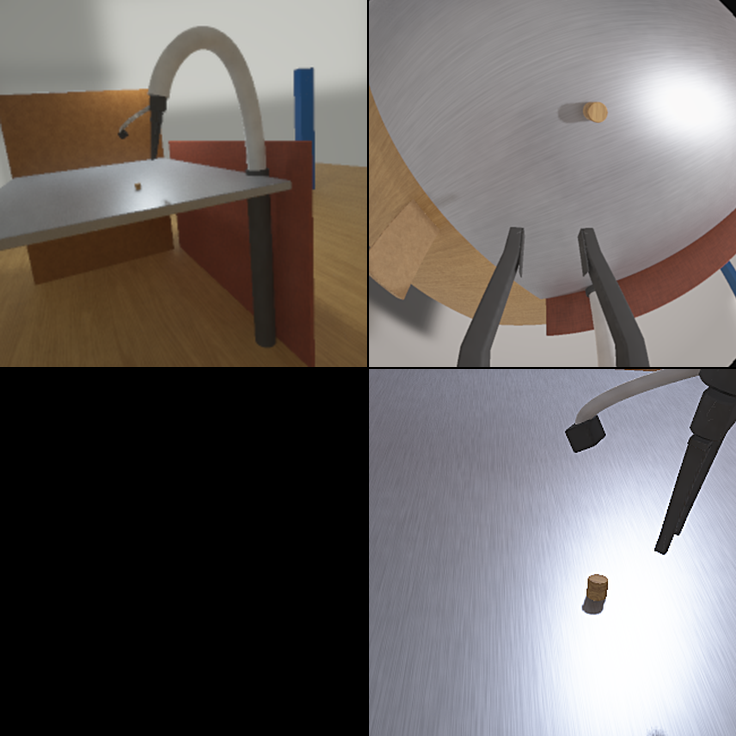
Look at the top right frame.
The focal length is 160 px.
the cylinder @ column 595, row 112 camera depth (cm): 15.3
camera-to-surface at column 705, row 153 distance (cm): 20.0
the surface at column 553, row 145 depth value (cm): 19.1
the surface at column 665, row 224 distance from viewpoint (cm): 27.8
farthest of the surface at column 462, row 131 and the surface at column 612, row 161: surface at column 612, row 161
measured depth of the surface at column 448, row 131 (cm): 17.1
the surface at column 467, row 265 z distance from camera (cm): 155.7
